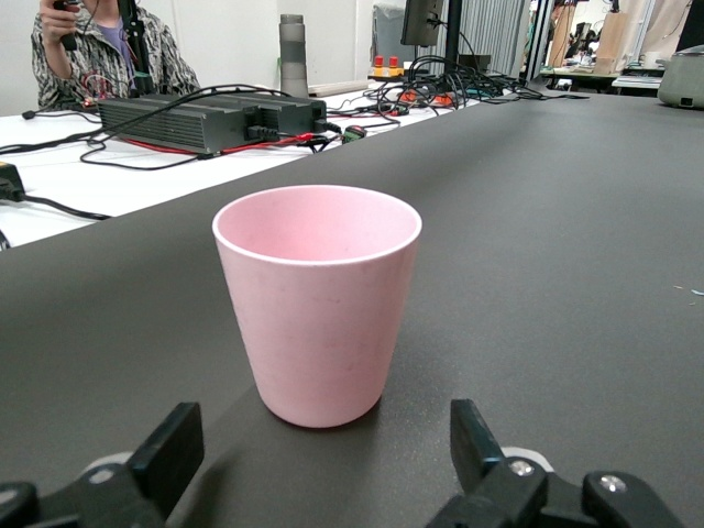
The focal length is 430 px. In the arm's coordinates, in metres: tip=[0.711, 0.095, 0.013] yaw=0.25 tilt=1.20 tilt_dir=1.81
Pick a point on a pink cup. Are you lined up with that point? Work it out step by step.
Pink cup: pixel (326, 327)
Going straight down, the gripper lands at: (328, 429)
Error right in the picture ≈ 0.001 m
Error up in the picture ≈ -0.004 m
Picture right, in the arm's axes = (cos(yaw), sin(yaw)) = (cos(0.25), sin(0.25)) = (0.969, 0.247)
Picture up, in the arm's axes = (-sin(yaw), cos(yaw)) = (-0.247, 0.969)
Move = error right × picture right + error up × picture up = 0.001 × (0.969, 0.247) + (-0.004) × (-0.247, 0.969) = (0.002, -0.004) m
Goal = tip + move = (0.711, 0.095) + (0.002, -0.004) = (0.713, 0.091) m
Distance to move = √(0.002² + (-0.004)²) = 0.004 m
Lined up (within 0.02 m)? 0.004 < 0.02, so yes
